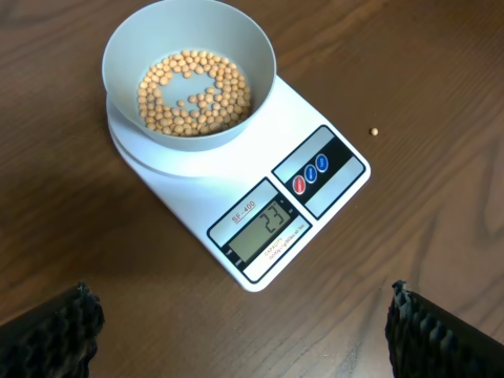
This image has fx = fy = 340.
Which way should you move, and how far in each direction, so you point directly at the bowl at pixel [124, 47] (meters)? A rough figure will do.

Shift it 0.09 m to the left and 0.06 m up.

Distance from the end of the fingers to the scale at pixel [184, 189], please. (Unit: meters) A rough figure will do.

Something like 0.18 m.

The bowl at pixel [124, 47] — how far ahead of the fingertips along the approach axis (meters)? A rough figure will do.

The bowl at pixel [124, 47]: 0.20 m.

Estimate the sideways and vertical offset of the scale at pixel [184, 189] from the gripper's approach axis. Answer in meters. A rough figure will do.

To line the gripper up with the scale at pixel [184, 189] in its own frame, it should move 0.05 m to the left and 0.05 m down.

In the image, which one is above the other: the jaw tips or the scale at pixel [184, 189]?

In the image, the scale at pixel [184, 189] is above the jaw tips.

